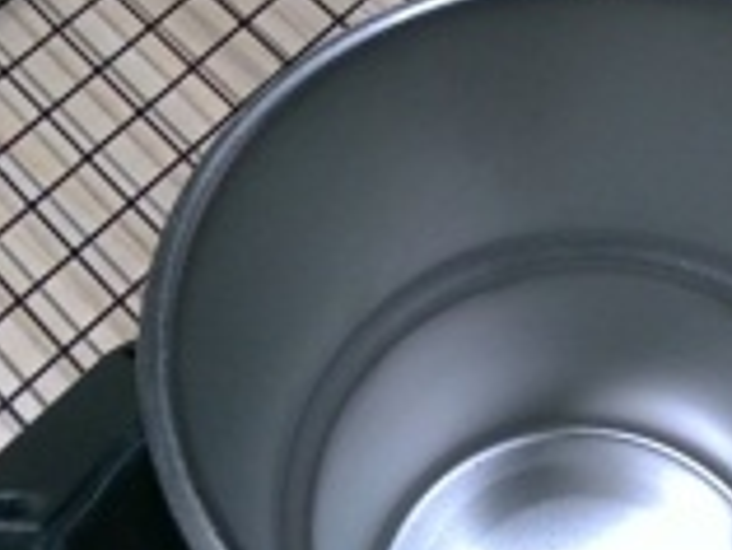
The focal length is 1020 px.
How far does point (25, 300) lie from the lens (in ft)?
0.641

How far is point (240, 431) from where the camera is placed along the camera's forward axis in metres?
0.087

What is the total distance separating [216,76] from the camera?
20.7 centimetres

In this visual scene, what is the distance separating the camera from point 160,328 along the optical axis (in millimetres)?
75

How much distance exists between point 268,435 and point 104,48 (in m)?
0.140

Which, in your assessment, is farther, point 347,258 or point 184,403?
point 347,258

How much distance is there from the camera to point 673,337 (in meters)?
0.117

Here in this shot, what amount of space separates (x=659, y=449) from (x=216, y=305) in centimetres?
6.9

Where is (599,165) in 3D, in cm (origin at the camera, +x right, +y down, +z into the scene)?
(2.3, -1.1, 10.0)

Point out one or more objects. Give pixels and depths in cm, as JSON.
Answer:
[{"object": "steel cup", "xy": [645, 421], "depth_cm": 12.6}]

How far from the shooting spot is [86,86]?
0.691 feet

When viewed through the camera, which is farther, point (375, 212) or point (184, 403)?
point (375, 212)

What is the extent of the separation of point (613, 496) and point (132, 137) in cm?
12.2

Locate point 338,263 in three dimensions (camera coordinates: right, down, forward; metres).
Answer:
(-0.002, -0.001, 0.097)

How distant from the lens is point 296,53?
0.207m

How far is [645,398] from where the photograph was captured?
124mm

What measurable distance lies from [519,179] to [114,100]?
0.420ft
